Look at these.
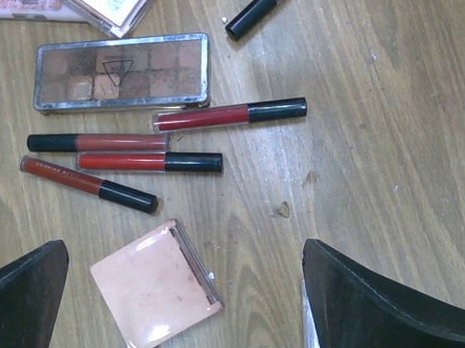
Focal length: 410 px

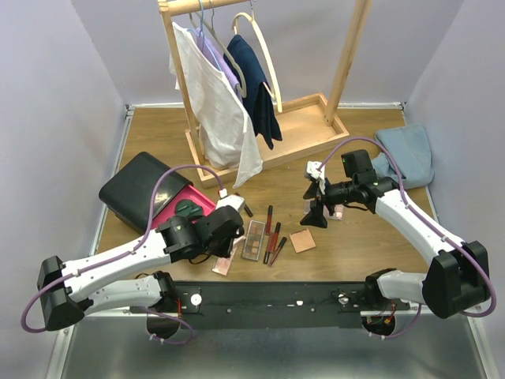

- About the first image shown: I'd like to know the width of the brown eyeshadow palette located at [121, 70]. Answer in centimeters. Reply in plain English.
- Best guess: 5.3 cm.
